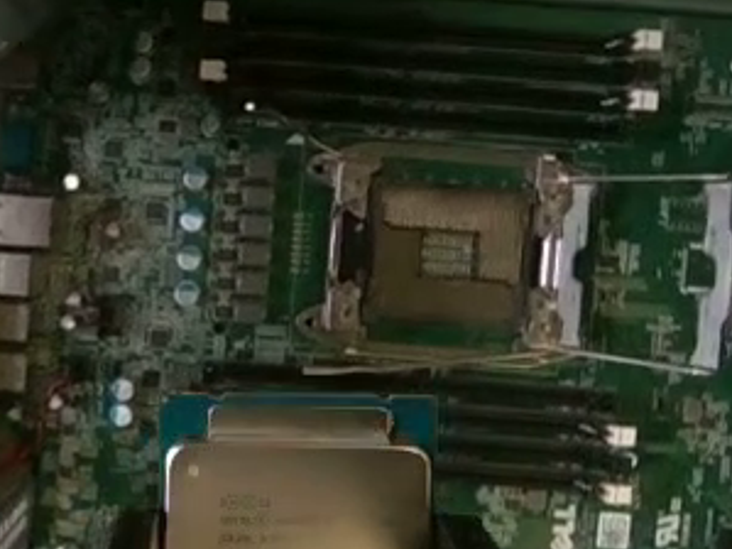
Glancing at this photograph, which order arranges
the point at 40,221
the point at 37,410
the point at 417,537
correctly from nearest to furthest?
the point at 417,537 → the point at 40,221 → the point at 37,410

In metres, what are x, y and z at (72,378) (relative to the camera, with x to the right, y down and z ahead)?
(-0.107, 0.038, 0.343)

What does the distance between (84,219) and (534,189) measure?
16.3cm

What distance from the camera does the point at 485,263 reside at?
35.8 cm

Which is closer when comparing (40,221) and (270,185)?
(40,221)

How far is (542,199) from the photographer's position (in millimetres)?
357

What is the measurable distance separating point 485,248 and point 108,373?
144mm

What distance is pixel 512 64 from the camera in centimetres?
35.7

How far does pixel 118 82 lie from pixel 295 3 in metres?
0.07

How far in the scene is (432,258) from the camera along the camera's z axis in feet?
1.17

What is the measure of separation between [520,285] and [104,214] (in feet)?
0.50

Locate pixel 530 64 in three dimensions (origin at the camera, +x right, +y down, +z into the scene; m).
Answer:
(0.058, -0.075, 0.358)

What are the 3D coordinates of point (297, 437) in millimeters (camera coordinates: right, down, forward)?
(-10, 24, 142)

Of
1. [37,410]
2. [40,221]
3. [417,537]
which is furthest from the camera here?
[37,410]

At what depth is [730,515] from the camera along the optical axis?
372mm

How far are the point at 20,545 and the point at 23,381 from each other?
0.06m

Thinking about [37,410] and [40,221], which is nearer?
[40,221]

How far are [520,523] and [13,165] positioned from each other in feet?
0.74

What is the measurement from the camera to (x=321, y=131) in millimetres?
351

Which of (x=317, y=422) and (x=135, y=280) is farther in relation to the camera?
(x=135, y=280)

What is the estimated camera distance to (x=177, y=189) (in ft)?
1.14

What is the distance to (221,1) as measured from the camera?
0.34 metres

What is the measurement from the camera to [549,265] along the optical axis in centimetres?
35.6
